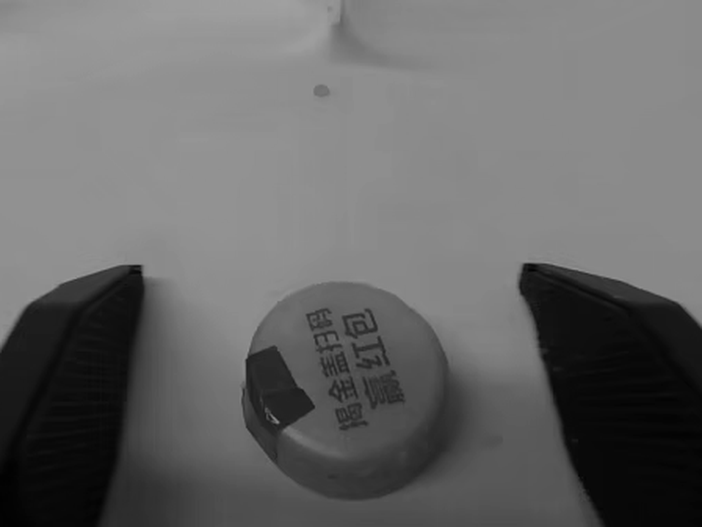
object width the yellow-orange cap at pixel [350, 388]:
2.9 cm
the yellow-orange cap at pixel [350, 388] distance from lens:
8.7 cm
